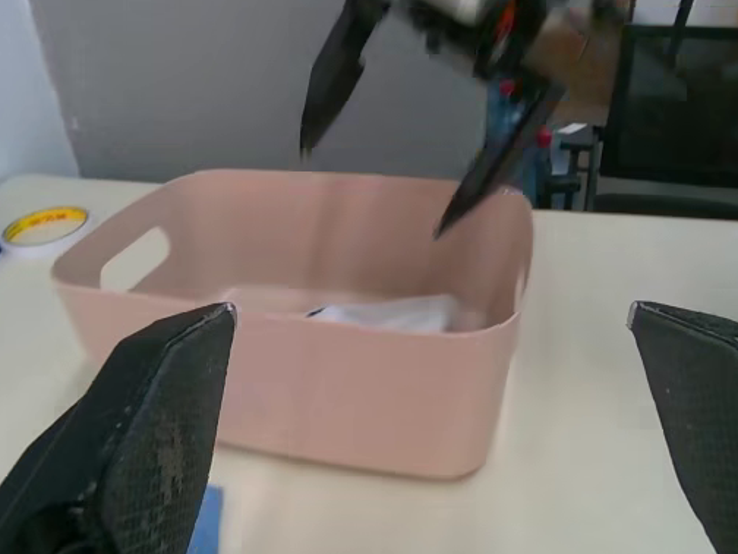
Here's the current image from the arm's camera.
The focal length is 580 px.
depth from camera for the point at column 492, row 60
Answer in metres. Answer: The point at column 492, row 60 sits about 0.22 m away.
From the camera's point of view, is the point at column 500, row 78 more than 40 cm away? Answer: No
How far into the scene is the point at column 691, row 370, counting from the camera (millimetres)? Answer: Estimated at 82 mm.
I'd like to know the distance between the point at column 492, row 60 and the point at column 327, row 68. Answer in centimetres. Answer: It's about 7 cm.
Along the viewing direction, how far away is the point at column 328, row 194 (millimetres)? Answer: Estimated at 377 mm.
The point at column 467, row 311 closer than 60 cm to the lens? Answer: Yes
